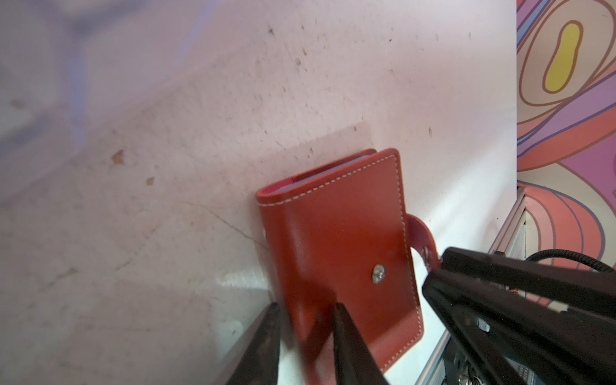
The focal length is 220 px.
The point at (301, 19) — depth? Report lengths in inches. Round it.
Approx. 4 in
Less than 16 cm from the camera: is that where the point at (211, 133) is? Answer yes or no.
Yes
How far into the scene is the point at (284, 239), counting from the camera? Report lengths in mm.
Approx. 83 mm
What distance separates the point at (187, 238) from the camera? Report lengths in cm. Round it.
Approx. 7 cm
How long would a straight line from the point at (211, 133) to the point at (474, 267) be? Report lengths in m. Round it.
Approx. 0.12 m
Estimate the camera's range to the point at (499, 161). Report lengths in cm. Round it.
Approx. 32 cm
